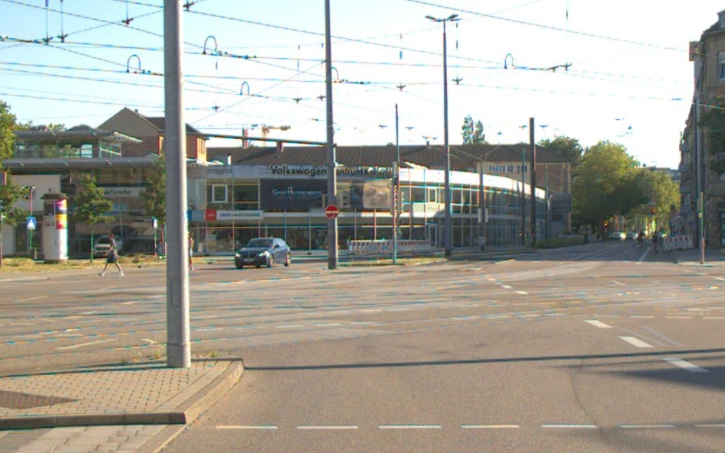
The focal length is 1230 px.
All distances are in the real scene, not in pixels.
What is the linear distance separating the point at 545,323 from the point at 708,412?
9849mm

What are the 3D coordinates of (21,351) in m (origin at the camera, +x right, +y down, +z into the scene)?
(-4.68, 1.64, 17.04)

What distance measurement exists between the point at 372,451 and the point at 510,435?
58.5 inches

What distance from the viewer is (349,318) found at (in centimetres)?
2341

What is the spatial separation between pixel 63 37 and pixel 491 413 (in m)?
17.1

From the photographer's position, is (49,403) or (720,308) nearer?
(49,403)

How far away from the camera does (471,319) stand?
22.2 metres

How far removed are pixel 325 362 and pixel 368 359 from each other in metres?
0.65

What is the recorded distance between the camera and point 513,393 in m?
12.5

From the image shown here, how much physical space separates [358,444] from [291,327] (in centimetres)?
1156

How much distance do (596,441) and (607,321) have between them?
497 inches

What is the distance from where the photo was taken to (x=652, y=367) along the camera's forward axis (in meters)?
15.2

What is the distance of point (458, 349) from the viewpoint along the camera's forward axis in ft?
56.5

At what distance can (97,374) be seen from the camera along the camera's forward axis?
1294 cm

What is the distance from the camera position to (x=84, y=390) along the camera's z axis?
458 inches

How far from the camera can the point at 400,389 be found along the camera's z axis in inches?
508

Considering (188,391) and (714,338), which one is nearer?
(188,391)

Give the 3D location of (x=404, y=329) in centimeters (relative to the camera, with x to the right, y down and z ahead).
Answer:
(68, 160, 1996)

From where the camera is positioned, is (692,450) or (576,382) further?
(576,382)

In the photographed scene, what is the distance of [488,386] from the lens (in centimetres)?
1329

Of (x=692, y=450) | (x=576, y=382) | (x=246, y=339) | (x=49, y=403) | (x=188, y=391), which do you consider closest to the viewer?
(x=692, y=450)

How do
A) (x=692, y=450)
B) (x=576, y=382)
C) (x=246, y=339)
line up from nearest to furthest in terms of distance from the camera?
(x=692, y=450) < (x=576, y=382) < (x=246, y=339)

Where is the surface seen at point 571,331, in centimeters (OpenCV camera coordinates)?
(340, 161, 1990)
